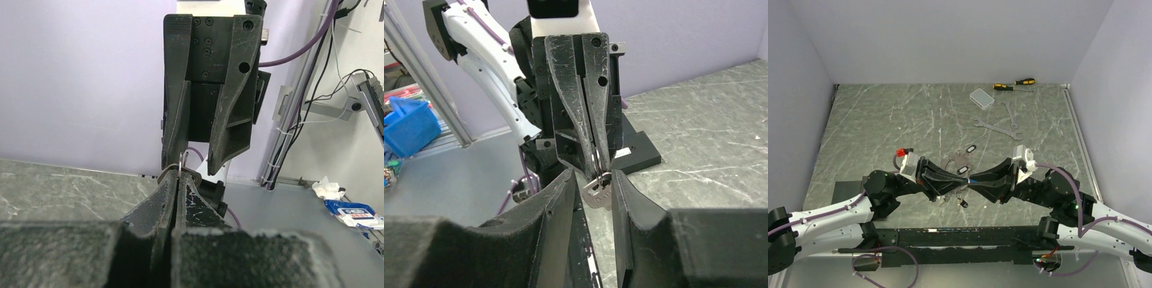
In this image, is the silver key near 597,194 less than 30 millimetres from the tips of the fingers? Yes.
